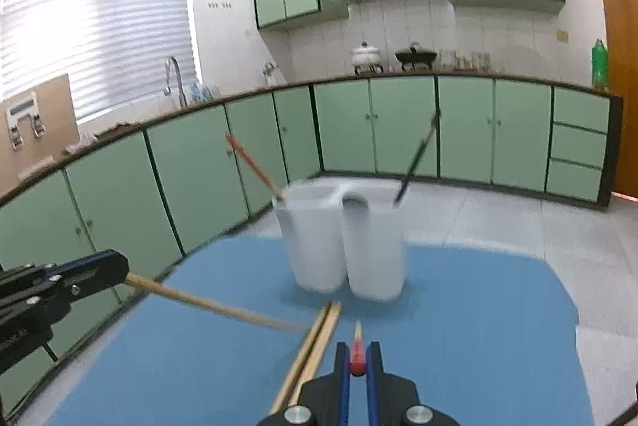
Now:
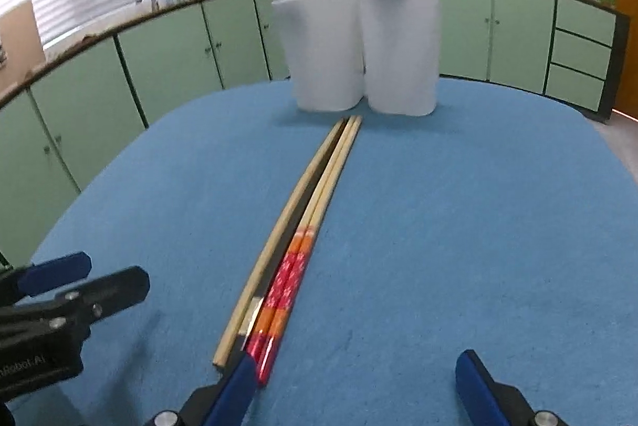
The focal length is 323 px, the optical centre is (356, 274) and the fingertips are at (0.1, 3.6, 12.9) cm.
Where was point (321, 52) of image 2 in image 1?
[311, 248]
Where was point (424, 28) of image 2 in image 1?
[387, 236]
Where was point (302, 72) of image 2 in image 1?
[297, 259]
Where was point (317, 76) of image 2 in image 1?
[309, 265]
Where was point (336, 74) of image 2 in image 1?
[323, 265]
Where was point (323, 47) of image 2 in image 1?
[312, 245]
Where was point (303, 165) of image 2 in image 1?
[294, 351]
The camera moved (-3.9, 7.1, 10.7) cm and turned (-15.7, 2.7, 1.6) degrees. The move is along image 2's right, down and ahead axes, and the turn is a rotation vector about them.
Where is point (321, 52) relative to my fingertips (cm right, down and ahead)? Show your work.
In image 1: (311, 248)
Lens distortion: too large to triangulate
Depth by eye ≈ 23.6 cm
Right of the camera ≈ -3.2 cm
Down from the camera ≈ -19.6 cm
From the fingertips = (right, down, depth) − fingertips = (-3.2, -19.6, 23.6) − (0.1, 3.6, 12.9) = (-3.3, -23.2, 10.7) cm
Between the fingers? no
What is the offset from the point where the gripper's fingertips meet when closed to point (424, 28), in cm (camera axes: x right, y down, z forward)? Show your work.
In image 1: (387, 236)
Lens distortion: too large to triangulate
Depth by eye ≈ 19.9 cm
Right of the camera ≈ 5.4 cm
Down from the camera ≈ -19.7 cm
From the fingertips = (right, down, depth) − fingertips = (5.4, -19.7, 19.9) − (0.1, 3.6, 12.9) = (5.3, -23.3, 7.0) cm
Between the fingers? no
